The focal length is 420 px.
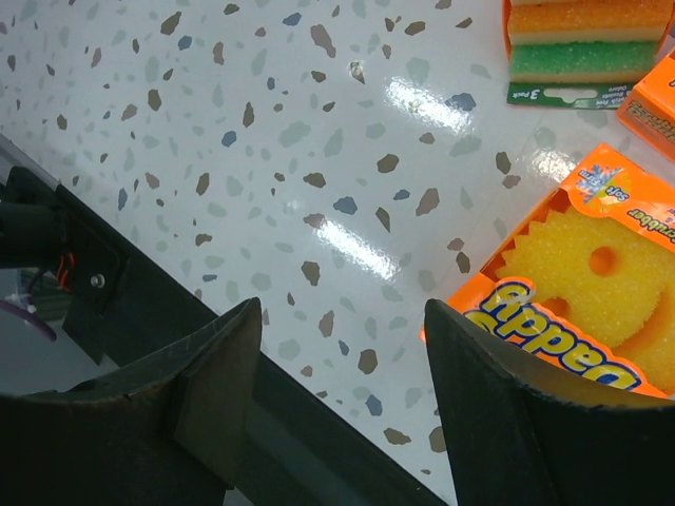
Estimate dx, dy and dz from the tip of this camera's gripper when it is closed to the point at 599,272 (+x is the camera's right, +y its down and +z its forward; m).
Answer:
(0.127, -0.011, 0.054)

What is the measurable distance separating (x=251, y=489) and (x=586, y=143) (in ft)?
1.143

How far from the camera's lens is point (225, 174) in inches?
13.48

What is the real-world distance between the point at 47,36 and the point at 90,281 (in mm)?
267

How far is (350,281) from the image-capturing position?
30.0 centimetres

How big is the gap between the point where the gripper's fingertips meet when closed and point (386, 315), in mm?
145

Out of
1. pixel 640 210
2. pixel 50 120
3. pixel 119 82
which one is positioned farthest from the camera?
pixel 50 120

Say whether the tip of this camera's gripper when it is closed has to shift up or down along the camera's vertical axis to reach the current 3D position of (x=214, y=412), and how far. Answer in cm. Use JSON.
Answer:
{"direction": "down", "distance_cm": 1.8}

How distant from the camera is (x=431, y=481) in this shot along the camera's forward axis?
0.921 feet

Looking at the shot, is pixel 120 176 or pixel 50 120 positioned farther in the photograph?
pixel 50 120

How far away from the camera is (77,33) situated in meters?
0.413

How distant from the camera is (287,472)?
0.323 metres

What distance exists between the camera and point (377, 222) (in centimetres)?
29.0

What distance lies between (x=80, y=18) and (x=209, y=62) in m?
0.181

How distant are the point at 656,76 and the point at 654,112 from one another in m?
0.016

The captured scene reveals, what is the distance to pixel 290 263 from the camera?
0.320 meters

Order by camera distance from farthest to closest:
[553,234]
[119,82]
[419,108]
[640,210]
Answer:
[119,82]
[419,108]
[553,234]
[640,210]

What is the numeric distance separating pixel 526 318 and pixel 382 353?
109 mm

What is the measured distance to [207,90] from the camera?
0.347 metres

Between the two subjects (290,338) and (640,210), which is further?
(290,338)

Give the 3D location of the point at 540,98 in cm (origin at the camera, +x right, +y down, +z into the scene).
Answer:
(11.4, -9.5, 24.2)

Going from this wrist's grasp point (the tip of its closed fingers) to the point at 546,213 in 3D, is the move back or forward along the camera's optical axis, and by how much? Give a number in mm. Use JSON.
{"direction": "forward", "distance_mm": 62}

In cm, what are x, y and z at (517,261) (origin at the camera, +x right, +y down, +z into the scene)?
(9.0, 0.1, 21.7)

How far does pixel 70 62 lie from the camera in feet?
1.377

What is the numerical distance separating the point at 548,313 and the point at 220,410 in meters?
0.173

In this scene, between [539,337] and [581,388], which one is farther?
[539,337]

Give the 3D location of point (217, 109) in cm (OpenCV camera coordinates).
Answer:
(-10.7, -12.5, 34.3)
